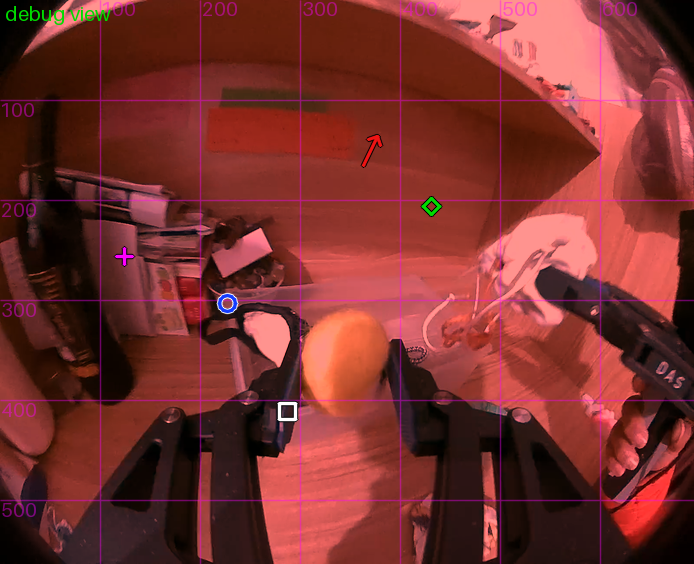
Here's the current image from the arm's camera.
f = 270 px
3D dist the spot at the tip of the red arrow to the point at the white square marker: 37.6 cm.
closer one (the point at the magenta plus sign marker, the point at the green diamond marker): The point at the magenta plus sign marker.
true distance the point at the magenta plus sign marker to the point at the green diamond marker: 45.7 cm.
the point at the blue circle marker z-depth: 24.7 cm.
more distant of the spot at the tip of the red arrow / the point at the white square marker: The spot at the tip of the red arrow.
